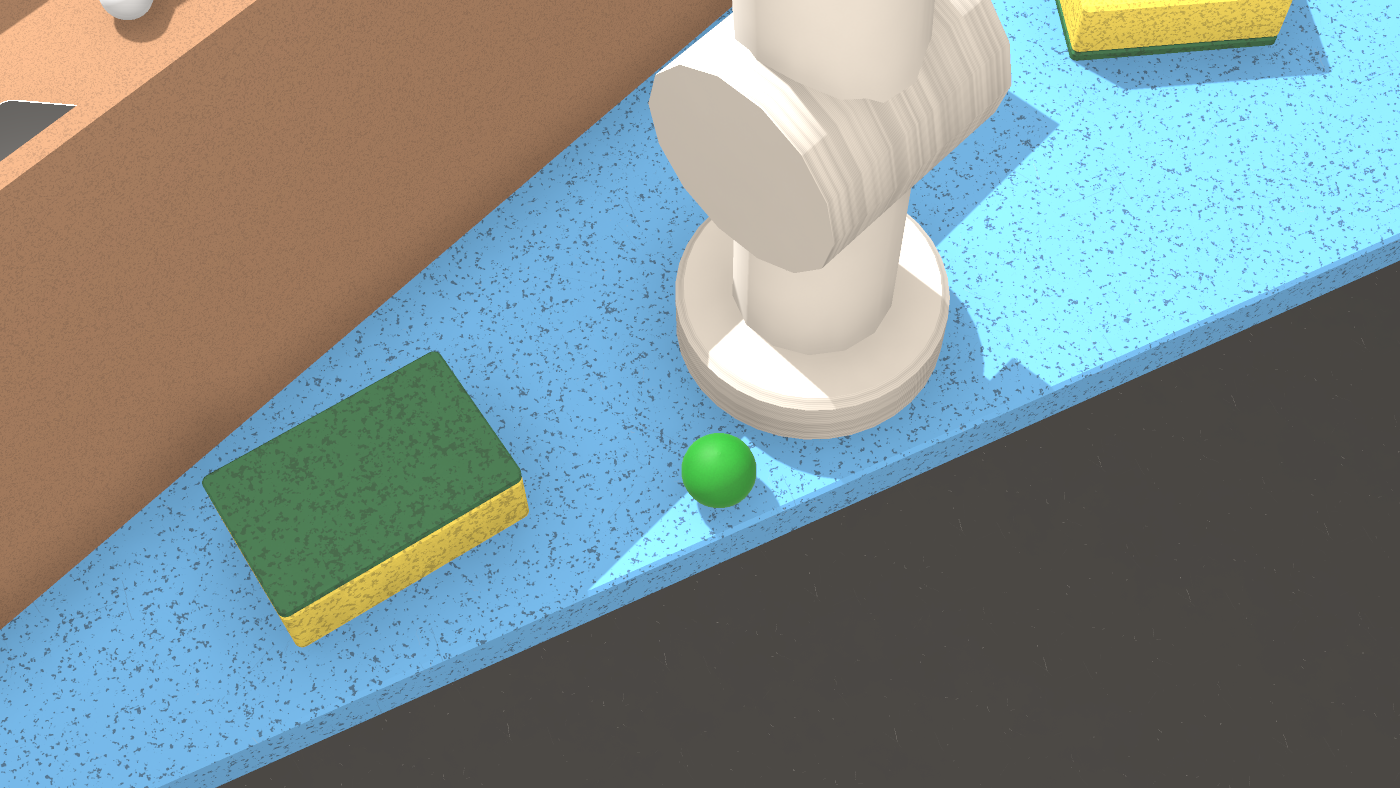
In the depth comparison of point (149, 345) and point (1273, 198), the closer one is point (149, 345).
As the crow flies, point (907, 237) to the ball at (719, 470) is 146 mm.
Comparing how far the ball at (719, 470) and point (961, 30) are from the camera, the nearer is point (961, 30).
Judging by eye, the sponge at (368, 497) is 732 mm from the camera.
